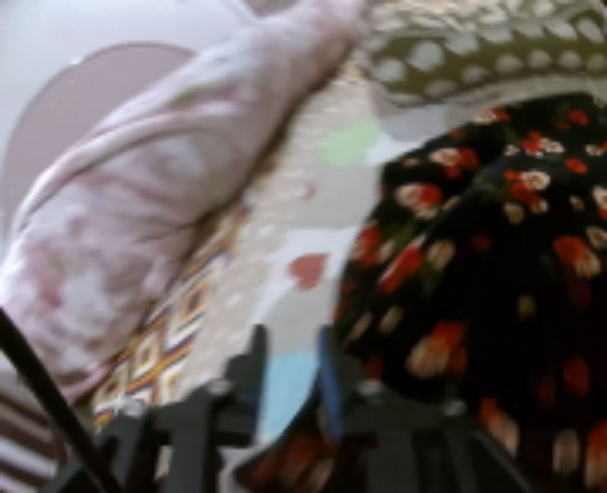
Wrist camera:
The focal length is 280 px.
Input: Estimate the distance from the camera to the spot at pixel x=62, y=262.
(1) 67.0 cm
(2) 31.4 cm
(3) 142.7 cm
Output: 2
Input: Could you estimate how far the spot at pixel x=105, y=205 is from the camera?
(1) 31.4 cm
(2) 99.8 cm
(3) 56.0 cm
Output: 1
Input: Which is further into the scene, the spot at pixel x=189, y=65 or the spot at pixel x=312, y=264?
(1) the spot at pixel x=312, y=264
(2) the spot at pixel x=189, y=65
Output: 2
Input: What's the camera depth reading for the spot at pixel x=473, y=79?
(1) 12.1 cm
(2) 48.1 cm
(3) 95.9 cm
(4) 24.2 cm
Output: 4
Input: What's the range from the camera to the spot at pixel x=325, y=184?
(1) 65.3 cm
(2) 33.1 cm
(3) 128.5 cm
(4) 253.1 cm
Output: 2
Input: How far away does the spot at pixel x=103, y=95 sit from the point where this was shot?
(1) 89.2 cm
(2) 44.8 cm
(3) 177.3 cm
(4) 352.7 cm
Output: 1
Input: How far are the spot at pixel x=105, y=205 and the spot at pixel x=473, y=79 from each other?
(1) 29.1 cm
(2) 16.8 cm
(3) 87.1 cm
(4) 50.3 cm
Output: 4
